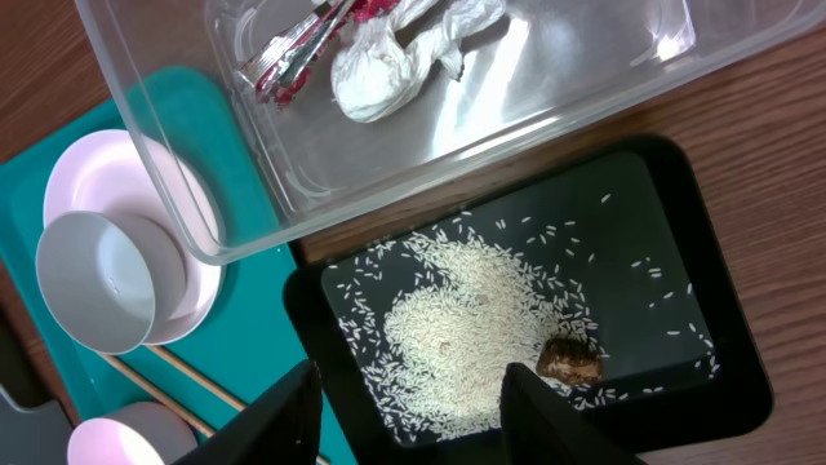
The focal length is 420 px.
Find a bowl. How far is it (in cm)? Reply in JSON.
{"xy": [110, 265], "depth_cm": 38.4}
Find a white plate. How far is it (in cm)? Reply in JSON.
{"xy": [98, 180], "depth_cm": 36.9}
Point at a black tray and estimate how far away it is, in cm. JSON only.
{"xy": [649, 221], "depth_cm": 26.6}
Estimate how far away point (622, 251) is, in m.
0.273
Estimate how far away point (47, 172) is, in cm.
39.0
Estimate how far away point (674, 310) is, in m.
0.272
